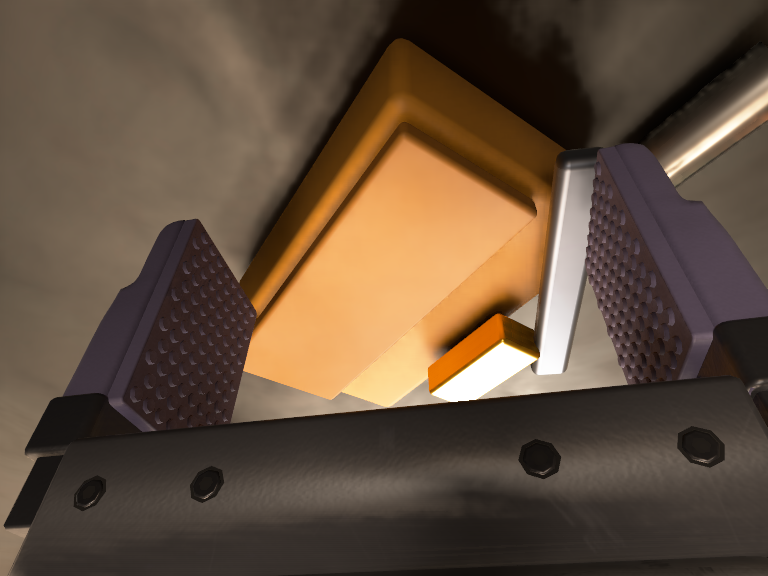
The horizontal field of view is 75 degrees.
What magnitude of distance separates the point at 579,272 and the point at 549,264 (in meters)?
0.01

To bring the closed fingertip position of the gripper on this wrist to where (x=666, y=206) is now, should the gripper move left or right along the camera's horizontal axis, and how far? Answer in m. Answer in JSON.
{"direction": "right", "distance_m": 0.048}

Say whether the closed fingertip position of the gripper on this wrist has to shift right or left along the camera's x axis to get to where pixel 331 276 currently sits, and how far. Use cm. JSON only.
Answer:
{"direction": "left", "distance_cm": 2.2}

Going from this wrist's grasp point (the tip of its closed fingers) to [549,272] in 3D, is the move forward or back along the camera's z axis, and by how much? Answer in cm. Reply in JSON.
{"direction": "forward", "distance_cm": 2.7}

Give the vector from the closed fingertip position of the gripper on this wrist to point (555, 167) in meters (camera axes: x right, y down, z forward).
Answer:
(0.041, -0.020, 0.003)

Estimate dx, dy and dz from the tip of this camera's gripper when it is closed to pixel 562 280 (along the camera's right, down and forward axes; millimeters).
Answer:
(52, 9, 28)

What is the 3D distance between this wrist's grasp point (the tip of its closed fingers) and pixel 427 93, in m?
0.04

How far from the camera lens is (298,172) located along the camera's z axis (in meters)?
0.20

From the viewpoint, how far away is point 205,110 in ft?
0.60

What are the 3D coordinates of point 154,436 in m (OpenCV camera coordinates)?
(-0.034, 0.022, 0.074)

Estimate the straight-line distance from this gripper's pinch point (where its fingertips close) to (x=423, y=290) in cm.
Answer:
4.6

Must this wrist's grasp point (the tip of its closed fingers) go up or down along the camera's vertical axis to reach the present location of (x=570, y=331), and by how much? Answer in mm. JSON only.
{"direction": "down", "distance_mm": 27}

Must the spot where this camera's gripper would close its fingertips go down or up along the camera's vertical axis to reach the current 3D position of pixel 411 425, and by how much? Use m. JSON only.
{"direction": "down", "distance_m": 0.030}

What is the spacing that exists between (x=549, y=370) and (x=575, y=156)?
0.312 ft

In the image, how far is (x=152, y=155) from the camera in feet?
0.65

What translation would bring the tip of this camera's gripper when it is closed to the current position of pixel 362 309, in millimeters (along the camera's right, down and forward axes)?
(-12, 19, 51)

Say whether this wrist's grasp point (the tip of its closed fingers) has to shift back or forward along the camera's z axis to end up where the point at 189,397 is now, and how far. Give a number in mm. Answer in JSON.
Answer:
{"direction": "back", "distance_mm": 20}

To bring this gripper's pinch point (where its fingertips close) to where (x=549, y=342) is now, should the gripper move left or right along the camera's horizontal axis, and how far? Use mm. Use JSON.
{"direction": "right", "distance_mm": 56}

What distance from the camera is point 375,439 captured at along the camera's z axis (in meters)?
0.07
